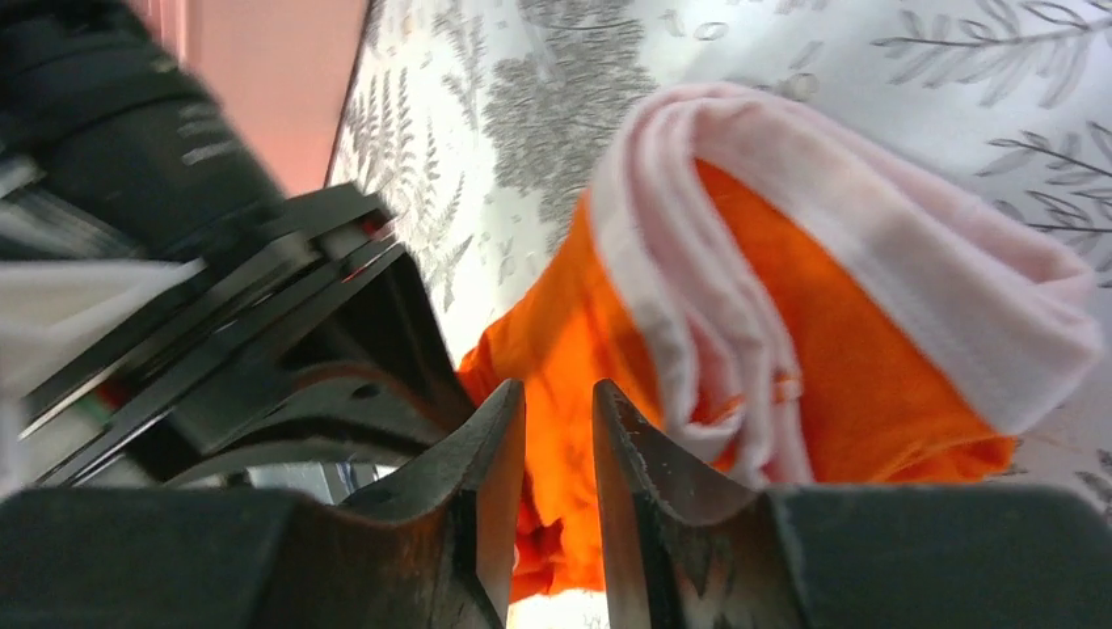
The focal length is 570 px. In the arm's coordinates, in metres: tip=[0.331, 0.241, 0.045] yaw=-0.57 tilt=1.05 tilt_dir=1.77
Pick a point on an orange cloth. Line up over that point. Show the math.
Orange cloth: pixel (565, 341)
Spot straight below the gripper: (658, 363)
Error right in the picture ≈ -0.017 m
Error up in the picture ≈ 0.007 m
Picture right, in the arm's axes = (cos(yaw), sin(yaw)) = (cos(-0.57), sin(-0.57)) = (0.842, -0.540)
Picture up, in the arm's axes = (-sin(yaw), cos(yaw)) = (0.540, 0.842)
Move = error right * picture right + error up * picture up = -0.017 * (0.842, -0.540) + 0.007 * (0.540, 0.842) = (-0.011, 0.015) m
New position = tip + move = (0.331, 0.241) + (-0.011, 0.015) = (0.320, 0.256) m
Distance to move = sqrt((-0.011)^2 + 0.015^2) = 0.019 m
Lined up already (within 0.02 m)? 0.019 < 0.02, so yes
